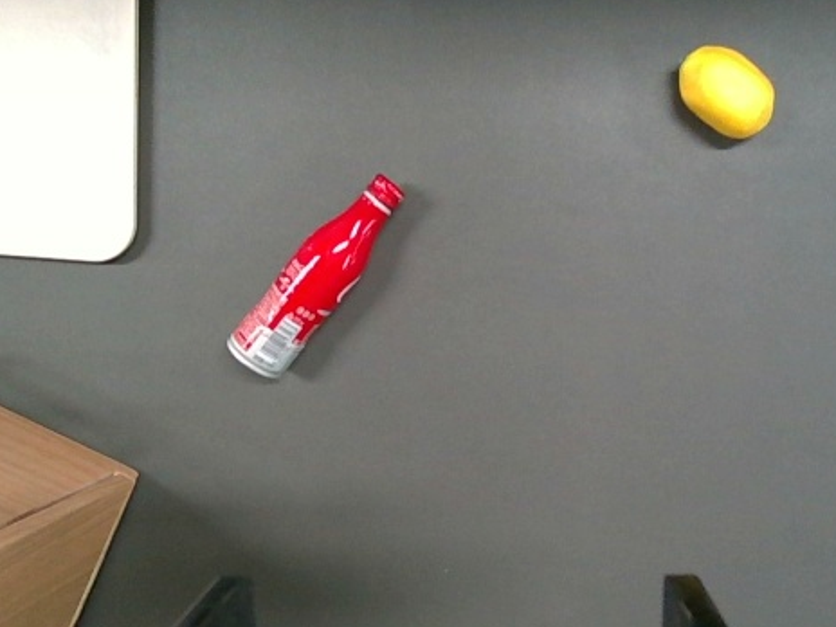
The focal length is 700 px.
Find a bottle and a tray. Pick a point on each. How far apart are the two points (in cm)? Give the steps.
Bottle: at (314, 278), depth ≈ 53.5 cm
Tray: at (20, 89), depth ≈ 57.5 cm
Offset across the image ≈ 30.5 cm
Depth offset = 57.5 - 53.5 = 4.0 cm
Distance = √(offset across the image² + depth offset²) = √(30.5² + 4.0²) = 30.8 cm
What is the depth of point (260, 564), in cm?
61.7
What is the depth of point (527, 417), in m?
0.602
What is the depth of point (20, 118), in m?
0.577
